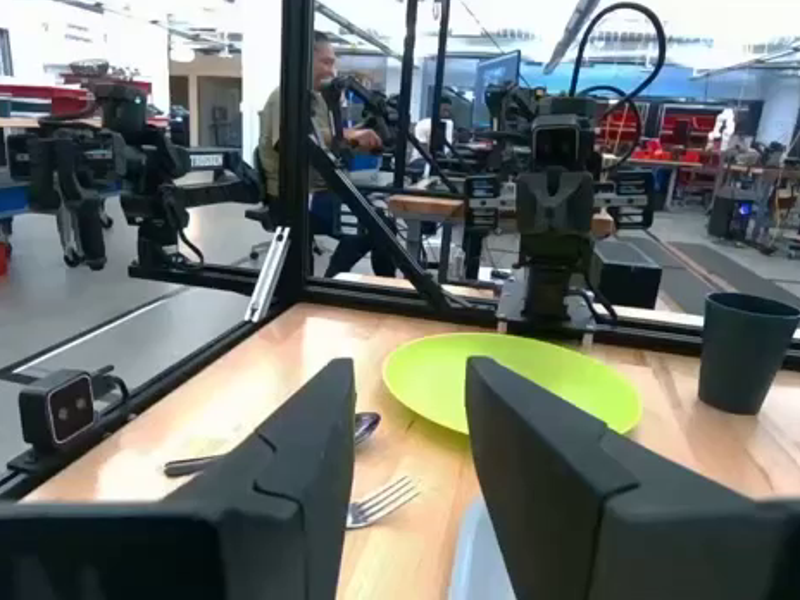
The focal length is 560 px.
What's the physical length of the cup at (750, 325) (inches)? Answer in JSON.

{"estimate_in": 4.9}

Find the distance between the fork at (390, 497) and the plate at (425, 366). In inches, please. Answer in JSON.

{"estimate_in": 9.1}

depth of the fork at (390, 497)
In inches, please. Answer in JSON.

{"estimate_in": 15.2}

